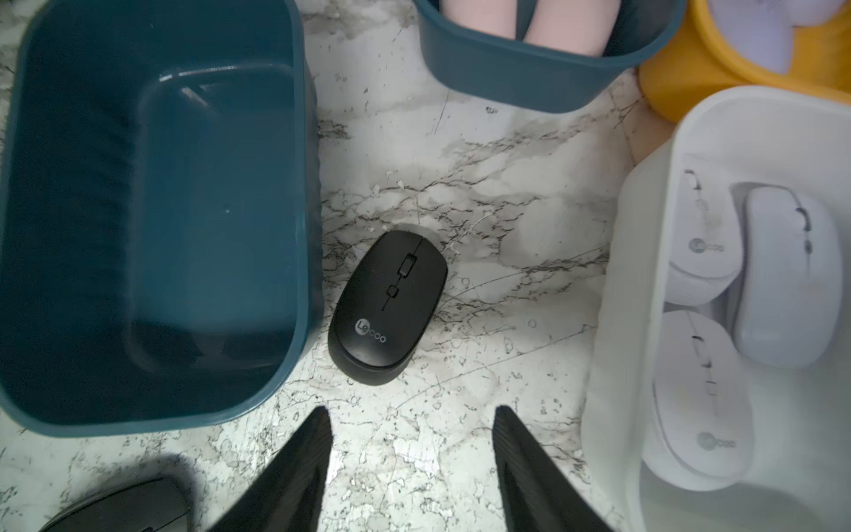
(1) Tell me which way, left or right, the TCP should go for the black mouse. Tell me briefly.
Solution: I'd say left.
(2) Tell me how much farther the gripper must advance to line up with the black mouse. Tell me briefly.
Solution: Roughly 0.092 meters.
